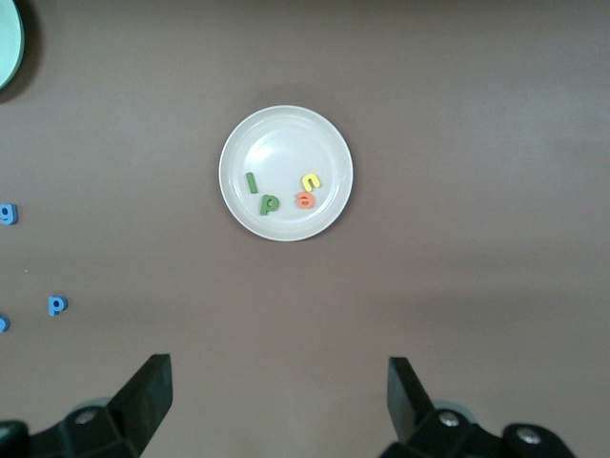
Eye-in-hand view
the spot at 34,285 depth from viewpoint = 61.3 centimeters
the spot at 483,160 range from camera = 55.7 centimeters
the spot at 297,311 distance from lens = 60.2 centimeters
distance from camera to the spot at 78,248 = 60.0 centimeters
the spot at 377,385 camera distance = 61.5 centimeters
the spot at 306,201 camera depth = 56.8 centimeters
